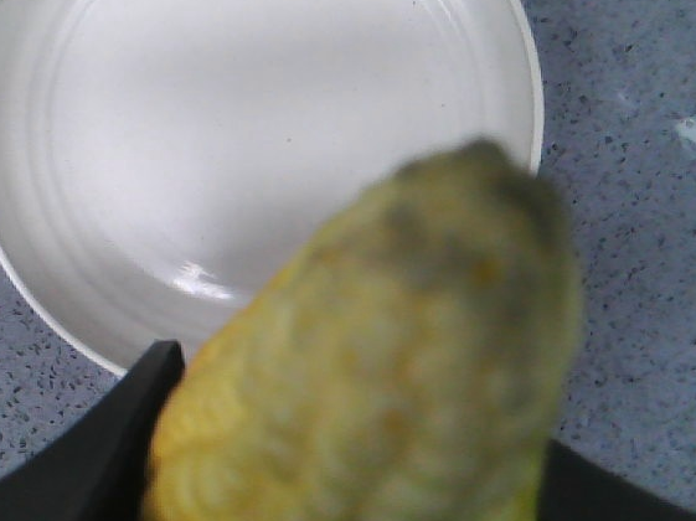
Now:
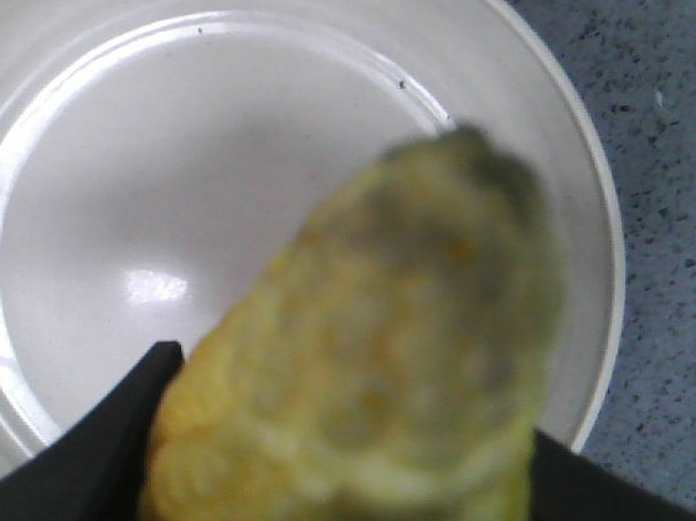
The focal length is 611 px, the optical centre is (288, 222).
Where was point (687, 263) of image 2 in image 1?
[606, 136]
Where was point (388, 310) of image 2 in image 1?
moved
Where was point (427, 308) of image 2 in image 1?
moved
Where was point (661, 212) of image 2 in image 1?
[580, 96]
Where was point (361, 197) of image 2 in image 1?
moved
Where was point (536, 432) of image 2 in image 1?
on the gripper
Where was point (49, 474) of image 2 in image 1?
on the gripper
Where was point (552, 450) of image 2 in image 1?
on the gripper
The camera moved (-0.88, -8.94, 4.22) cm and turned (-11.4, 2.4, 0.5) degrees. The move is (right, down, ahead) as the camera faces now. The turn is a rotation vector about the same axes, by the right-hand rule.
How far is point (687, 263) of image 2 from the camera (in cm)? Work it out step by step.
In image 1: (606, 136)
Lens distortion: small
Corrected for the turn = (606, 136) rotated by (11.4, -2.4, -0.5) degrees = (588, 7)
Disparity in y = 7 - 263 = -256 px
Pixels from centre = 7 - 222 = -215 px
Depth = (focal length * move down - pixels from centre * move ahead) / disparity = (611 * (-8.94) - (-215) * 4.22) / (-256) = (-5462.34 - (-907.3)) / (-256) = -4555.04 / (-256) = 17.8 cm
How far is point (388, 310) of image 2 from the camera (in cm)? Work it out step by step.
In image 1: it moved, so can't triangulate
Depth by eye ~ 6.6 cm
